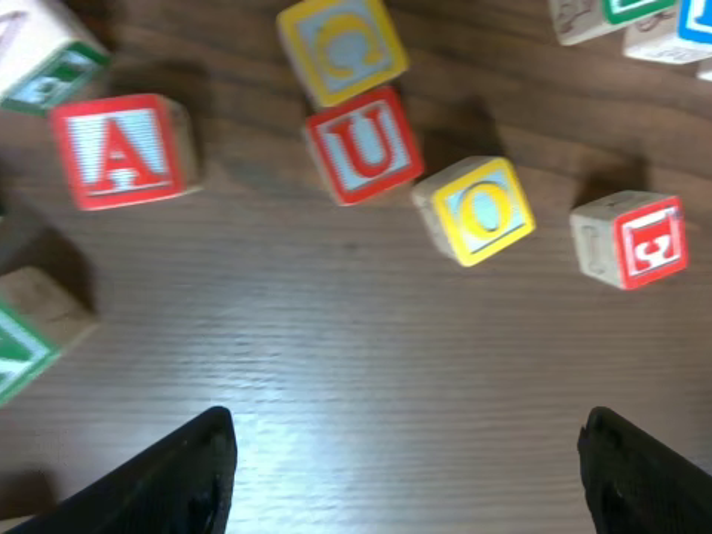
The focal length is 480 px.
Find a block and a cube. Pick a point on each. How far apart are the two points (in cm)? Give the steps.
Block: pixel (470, 202), depth ~ 16.4 cm
Cube: pixel (626, 224), depth ~ 17.9 cm
Gap across the image ~ 6.1 cm
Depth gap = 17.9 - 16.4 = 1.5 cm
Total distance = sqrt(gap across the image**2 + depth gap**2) = sqrt(6.1**2 + 1.5**2) = 6.3 cm
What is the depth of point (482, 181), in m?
0.164
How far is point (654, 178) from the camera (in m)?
0.213
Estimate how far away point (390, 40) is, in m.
0.147
